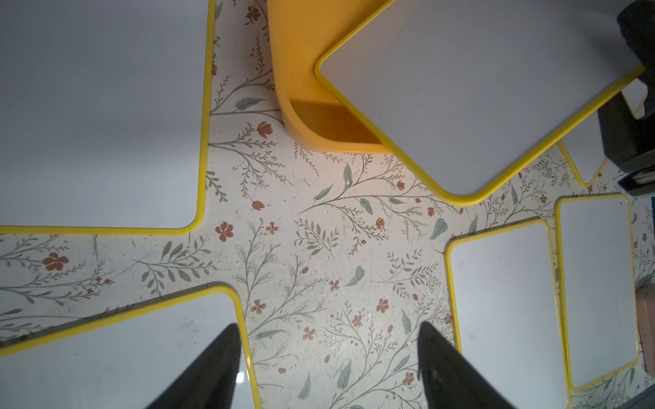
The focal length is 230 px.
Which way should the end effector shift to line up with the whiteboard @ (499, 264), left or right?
Right.
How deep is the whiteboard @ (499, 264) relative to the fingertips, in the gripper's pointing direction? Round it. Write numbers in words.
Twenty centimetres.
